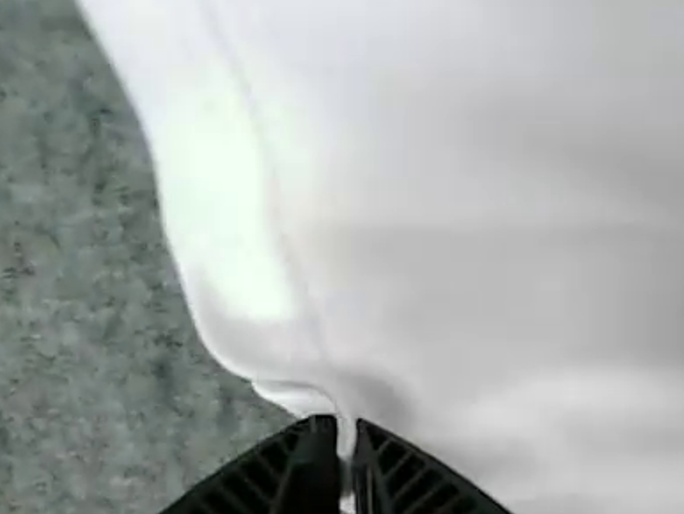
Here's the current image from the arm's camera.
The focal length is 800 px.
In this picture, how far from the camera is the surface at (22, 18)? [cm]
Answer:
12.7 cm
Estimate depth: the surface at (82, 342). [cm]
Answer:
14.4 cm
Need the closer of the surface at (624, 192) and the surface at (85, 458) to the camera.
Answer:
The surface at (624, 192)
